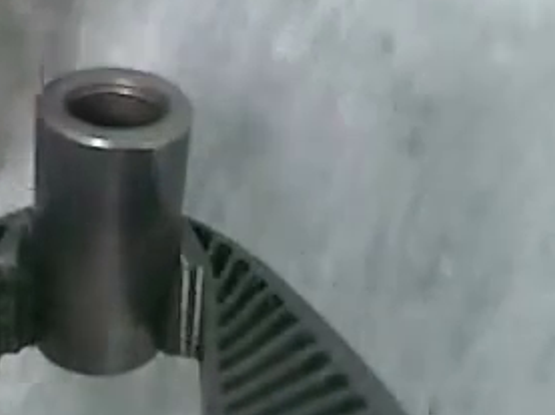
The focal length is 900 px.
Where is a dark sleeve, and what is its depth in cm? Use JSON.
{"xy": [107, 205], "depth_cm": 10.2}
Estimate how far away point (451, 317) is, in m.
0.174
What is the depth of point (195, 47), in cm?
18.1
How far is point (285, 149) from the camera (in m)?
0.178
